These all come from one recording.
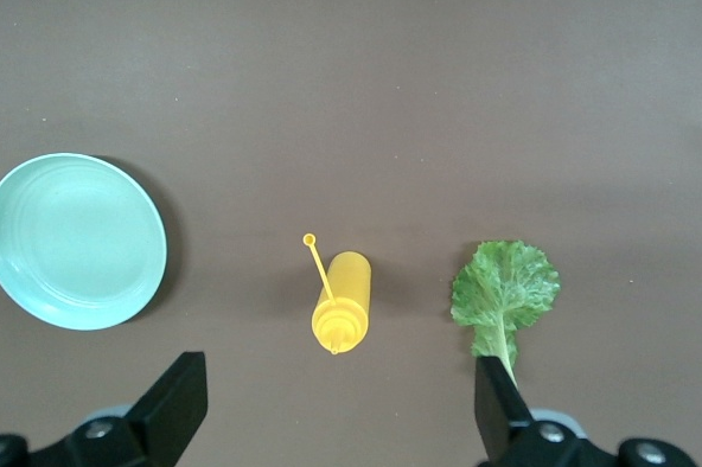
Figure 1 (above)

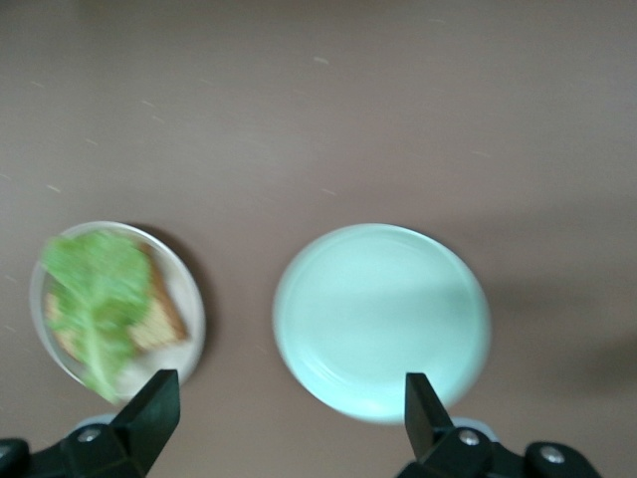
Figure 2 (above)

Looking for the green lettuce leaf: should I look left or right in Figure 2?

left

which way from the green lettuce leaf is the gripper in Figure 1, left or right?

left

